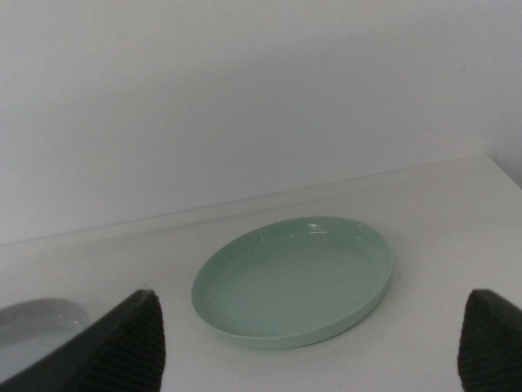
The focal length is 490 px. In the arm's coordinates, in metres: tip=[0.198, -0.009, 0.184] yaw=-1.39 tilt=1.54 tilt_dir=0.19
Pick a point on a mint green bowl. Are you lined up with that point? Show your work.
Mint green bowl: pixel (291, 283)
Spot straight below the gripper: below the image
Gap right in the image ≈ -0.037 m
Gap up in the image ≈ 0.290 m
Image right, in the arm's axes = (cos(yaw), sin(yaw)) = (cos(-1.39), sin(-1.39)) = (0.180, -0.984)
Image up, in the arm's axes = (-sin(yaw), cos(yaw)) = (0.984, 0.180)
Move = gap right × image right + gap up × image up = -0.037 × (0.180, -0.984) + 0.290 × (0.984, 0.180) = (0.279, 0.089) m
Target = tip + move = (0.198, -0.009) + (0.279, 0.089) = (0.477, 0.080) m
Length of the move = √(0.279² + 0.089²) = 0.293 m
Lined up (within 0.02 m)? 0.293 ≥ 0.02, so no
